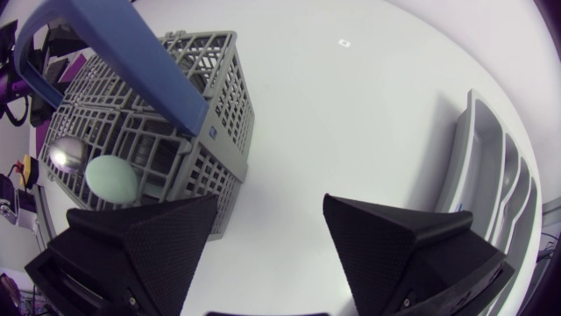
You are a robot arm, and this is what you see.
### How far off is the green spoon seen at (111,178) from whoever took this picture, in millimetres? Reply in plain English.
The green spoon seen at (111,178) is at a depth of 72 mm.

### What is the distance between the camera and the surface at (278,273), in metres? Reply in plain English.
The camera is separated from the surface at (278,273) by 0.166 m.

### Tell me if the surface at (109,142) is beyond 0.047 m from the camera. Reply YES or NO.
YES

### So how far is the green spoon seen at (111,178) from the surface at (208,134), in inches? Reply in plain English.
As the crow flies, the green spoon seen at (111,178) to the surface at (208,134) is 2.3 in.

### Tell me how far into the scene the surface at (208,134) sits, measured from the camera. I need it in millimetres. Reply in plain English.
The surface at (208,134) appears at a camera distance of 107 mm.

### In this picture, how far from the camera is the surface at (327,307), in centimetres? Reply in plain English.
Relative to the camera, the surface at (327,307) sits at a depth of 14.7 cm.

